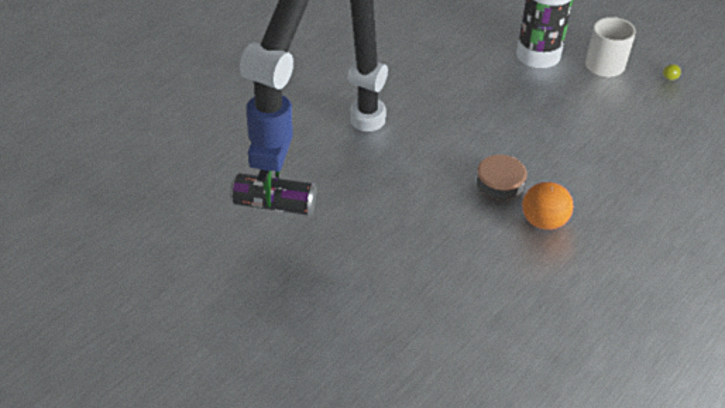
> Can you tell how far the can located at 501,177 is from the camera in meters? Return JSON.
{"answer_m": 1.42}
> Compare the depth of point 659,249 and the mug located at 610,51. Which is farther? Return JSON.
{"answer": "mug located at 610,51"}
> please estimate depth for point 287,45
(Unit: meters) Return JSON.
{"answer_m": 1.09}
> From the camera, how far is point 512,84 in meters? Return JSON.
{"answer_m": 1.63}
> Please compute the straight-line distance between point 535,23 and the can located at 501,177. (Unit: meters) Return JSON.
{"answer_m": 0.36}
